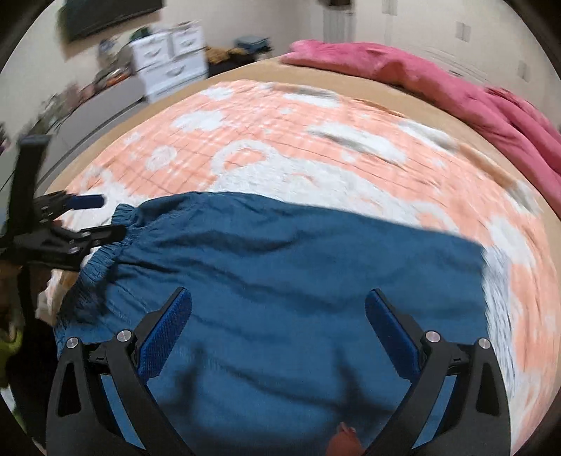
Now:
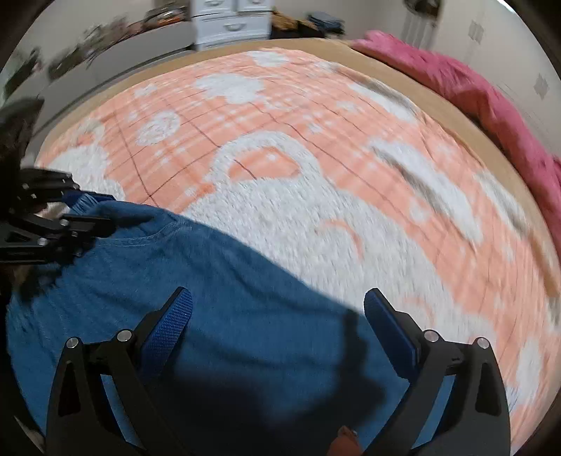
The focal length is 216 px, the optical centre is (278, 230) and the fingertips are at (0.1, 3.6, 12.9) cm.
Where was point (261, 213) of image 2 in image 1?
[249, 181]
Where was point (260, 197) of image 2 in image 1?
[247, 174]
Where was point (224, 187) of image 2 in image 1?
[223, 175]
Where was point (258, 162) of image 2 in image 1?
[239, 158]
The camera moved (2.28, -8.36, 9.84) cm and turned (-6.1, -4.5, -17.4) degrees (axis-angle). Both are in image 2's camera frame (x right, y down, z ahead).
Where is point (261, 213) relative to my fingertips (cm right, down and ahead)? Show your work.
Same point in image 1: (249, 181)
Lens distortion: small
Corrected for the turn = (249, 181) rotated by (6.1, 4.5, 17.4) degrees = (285, 153)
Disparity in y = 153 - 213 = -60 px
Pixels from centre = 153 - 230 = -77 px
Depth = (focal length * move down - pixels from centre * move ahead) / disparity = (216 * (-8.36) - (-77) * 9.84) / (-60) = (-1805.76 - (-757.68)) / (-60) = -1048.08 / (-60) = 17.5 cm
Right of the camera = (x - centre x) * depth / focal length = (261 - 278) * 17.5 / 216 = -1.4 cm
Down from the camera = (y - centre y) * depth / focal length = (213 - 230) * 17.5 / 216 = -1.4 cm
From the fingertips = (right, down, depth) - fingertips = (-1.4, -1.4, 17.5) - (0.1, 3.6, 12.9) = (-1.5, -5.0, 4.6) cm
Between the fingers? no
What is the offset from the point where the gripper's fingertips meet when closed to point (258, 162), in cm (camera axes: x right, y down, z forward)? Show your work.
Same point in image 1: (239, 158)
Lens distortion: too large to triangulate
Estimated depth: about 19.4 cm
Right of the camera: about -1.9 cm
Down from the camera: about -6.3 cm
From the fingertips = (right, down, depth) - fingertips = (-1.9, -6.3, 19.4) - (0.1, 3.6, 12.9) = (-2.0, -9.9, 6.5) cm
Between the fingers? no
